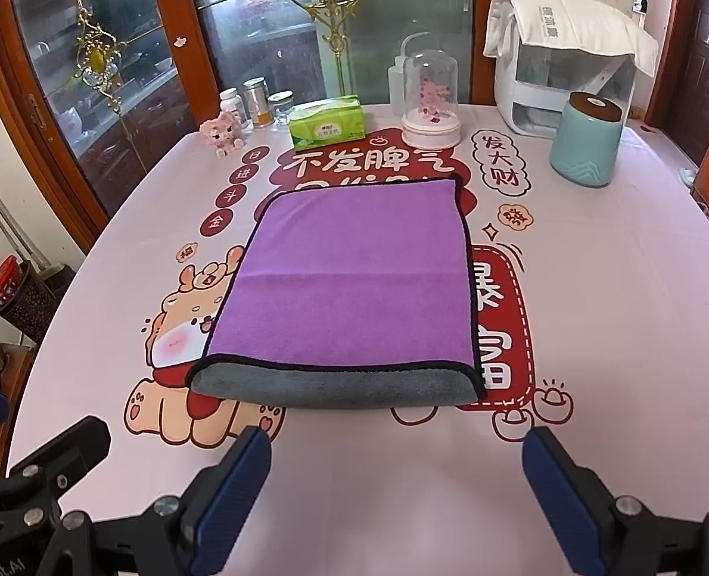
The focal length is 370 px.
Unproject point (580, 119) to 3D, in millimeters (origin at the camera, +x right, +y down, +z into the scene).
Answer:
(322, -264, 424)

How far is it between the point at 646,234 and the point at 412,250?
1.199 feet

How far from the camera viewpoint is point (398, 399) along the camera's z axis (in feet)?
1.017

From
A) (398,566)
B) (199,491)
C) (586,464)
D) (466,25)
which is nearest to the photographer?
(199,491)

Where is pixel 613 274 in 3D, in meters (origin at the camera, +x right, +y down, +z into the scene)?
(0.324, -0.026, 0.376)

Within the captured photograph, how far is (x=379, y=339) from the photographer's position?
360mm

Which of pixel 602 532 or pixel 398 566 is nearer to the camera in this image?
pixel 602 532

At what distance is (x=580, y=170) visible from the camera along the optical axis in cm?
47.4

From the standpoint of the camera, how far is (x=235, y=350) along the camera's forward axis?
377 millimetres

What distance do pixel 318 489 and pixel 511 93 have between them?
0.667 m

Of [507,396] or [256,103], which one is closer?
[507,396]

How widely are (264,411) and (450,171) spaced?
17.33 inches

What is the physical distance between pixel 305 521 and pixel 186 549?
241mm

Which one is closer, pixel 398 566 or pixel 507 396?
pixel 398 566

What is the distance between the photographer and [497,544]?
22.3 cm

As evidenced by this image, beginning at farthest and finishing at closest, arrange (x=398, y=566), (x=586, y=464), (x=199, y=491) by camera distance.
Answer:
(x=586, y=464)
(x=398, y=566)
(x=199, y=491)

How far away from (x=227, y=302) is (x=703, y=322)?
2.006 ft

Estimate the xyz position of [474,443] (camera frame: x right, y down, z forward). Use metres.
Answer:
(0.103, 0.134, 0.282)

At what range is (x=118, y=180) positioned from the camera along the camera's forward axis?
46.76 inches

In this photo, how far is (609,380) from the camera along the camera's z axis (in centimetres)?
29.3

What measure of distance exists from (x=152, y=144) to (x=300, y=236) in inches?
65.25

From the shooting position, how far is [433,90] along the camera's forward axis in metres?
0.537

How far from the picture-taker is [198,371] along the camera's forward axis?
1.124 feet
